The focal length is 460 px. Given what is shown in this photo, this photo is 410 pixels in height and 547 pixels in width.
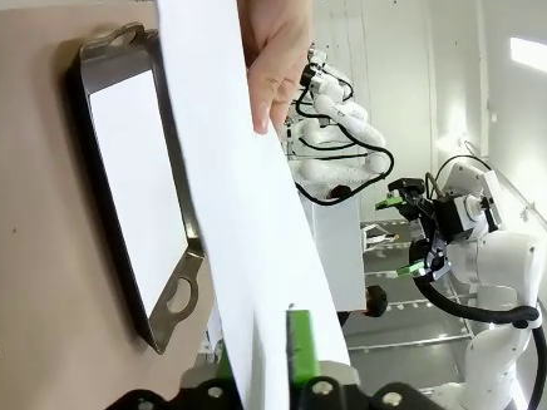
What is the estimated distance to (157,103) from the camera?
656mm

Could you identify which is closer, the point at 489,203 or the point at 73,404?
the point at 73,404

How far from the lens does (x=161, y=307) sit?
2.026 feet

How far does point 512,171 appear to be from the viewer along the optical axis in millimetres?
3403

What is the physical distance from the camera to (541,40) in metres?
2.60

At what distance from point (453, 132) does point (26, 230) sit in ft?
15.73

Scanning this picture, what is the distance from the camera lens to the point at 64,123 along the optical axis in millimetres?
413

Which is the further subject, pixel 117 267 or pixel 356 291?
pixel 356 291

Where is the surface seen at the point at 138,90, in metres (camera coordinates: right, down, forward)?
(-0.183, -0.155, 0.585)

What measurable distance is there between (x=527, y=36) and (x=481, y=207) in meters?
2.93

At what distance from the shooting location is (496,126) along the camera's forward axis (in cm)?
361.0

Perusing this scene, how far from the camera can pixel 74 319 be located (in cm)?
40.4

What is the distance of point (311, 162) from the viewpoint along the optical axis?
238.2cm

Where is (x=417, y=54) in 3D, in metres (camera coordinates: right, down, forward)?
(1.683, -1.726, 4.883)

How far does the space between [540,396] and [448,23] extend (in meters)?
4.35

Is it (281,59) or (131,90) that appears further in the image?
(131,90)

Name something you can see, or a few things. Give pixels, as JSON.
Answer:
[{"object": "sheet", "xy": [236, 203]}]

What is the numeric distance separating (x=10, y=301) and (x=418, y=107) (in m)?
5.33
